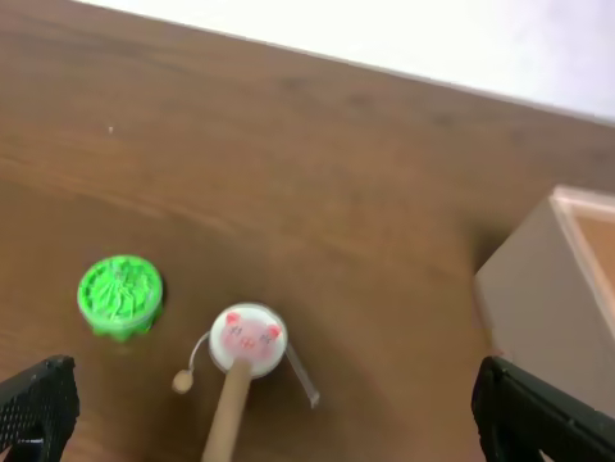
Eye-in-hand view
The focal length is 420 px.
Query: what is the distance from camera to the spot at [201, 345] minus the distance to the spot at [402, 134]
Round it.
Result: -22 cm.
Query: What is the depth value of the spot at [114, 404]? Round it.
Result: 23 cm.
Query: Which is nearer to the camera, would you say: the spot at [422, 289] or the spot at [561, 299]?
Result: The spot at [561, 299].
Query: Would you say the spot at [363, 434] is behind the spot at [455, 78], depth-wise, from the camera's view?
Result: Nope.
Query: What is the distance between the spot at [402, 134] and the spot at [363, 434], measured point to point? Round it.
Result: 34 cm.
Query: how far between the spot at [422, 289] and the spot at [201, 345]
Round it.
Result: 18 cm.
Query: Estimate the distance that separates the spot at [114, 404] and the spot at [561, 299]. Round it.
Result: 27 cm.
